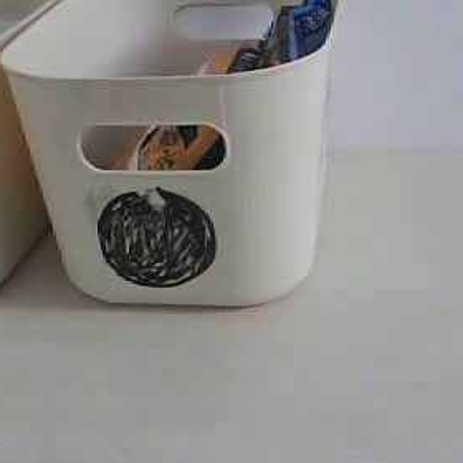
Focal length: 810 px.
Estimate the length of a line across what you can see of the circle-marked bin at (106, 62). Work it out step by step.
Actual size ≈ 16.2 cm
Edges: (28, 138), (324, 138)
Apparent size = 324 - 28 = 296 px
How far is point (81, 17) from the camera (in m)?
0.56
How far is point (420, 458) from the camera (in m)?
0.37
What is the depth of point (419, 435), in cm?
38.6
